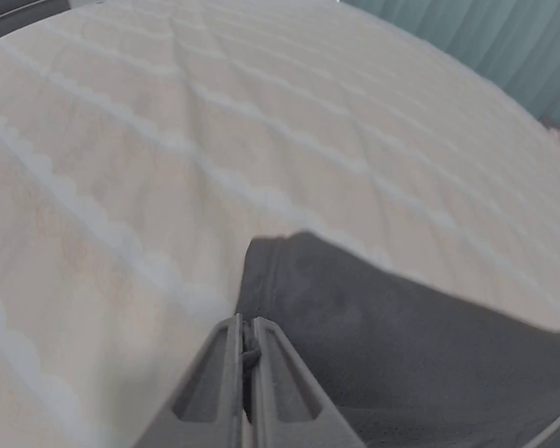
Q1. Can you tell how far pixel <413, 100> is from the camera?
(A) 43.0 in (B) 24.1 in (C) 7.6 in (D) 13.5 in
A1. D

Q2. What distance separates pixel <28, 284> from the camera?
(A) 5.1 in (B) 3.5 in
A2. B

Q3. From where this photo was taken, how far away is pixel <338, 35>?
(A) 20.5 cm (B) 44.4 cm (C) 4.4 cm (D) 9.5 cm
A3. B

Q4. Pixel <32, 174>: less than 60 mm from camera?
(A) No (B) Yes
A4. A

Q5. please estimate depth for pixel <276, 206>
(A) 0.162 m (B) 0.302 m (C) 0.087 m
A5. A

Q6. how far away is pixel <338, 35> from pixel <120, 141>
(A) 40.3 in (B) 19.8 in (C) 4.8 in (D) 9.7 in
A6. B

